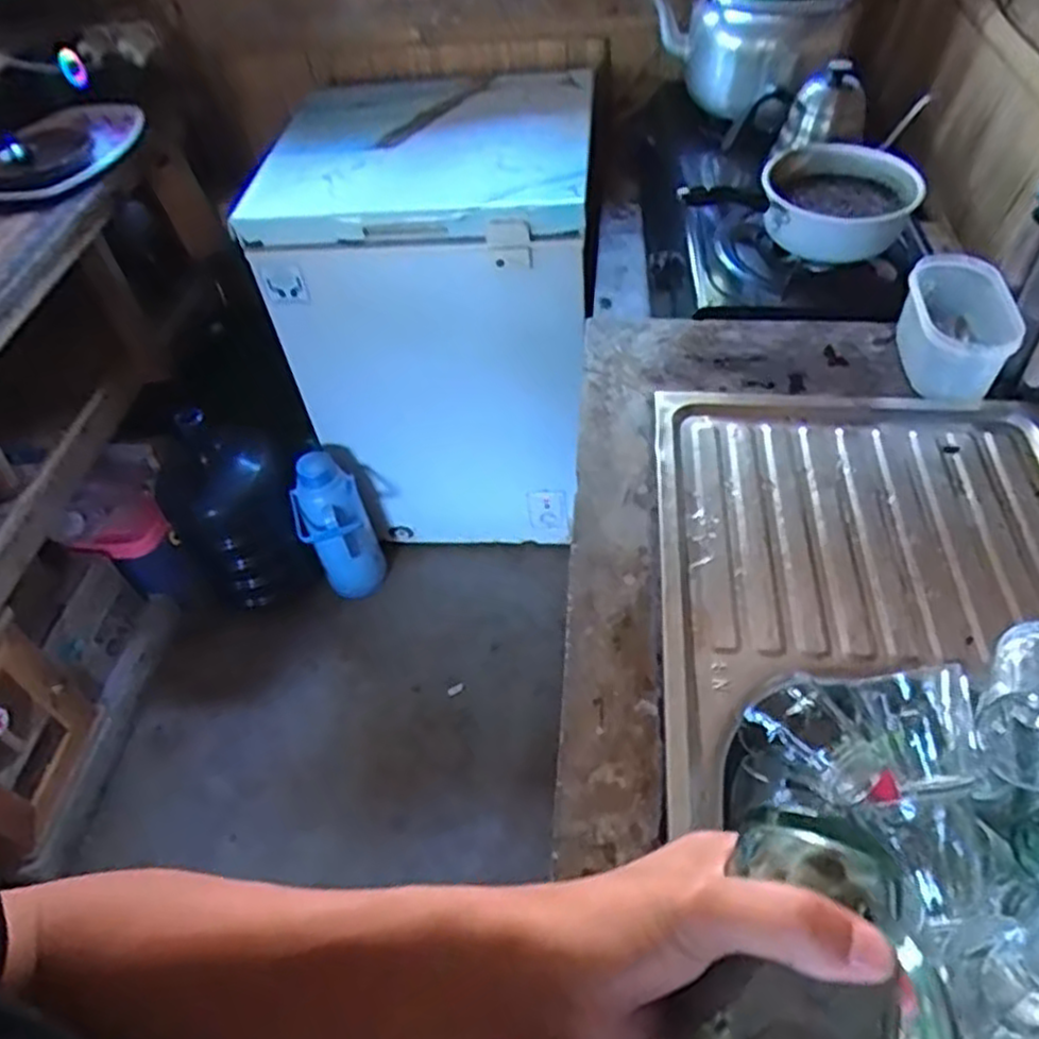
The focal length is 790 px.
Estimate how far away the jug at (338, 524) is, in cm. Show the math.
Edges: (303, 454), (363, 598)
True size ~ 34.1 cm
Apparent size = sqrt((363 - 303)**2 + (598 - 454)**2) = 156 px
Depth = focal length * true size / apparent size = 790 * 34.1 / 156 = 172.7 cm
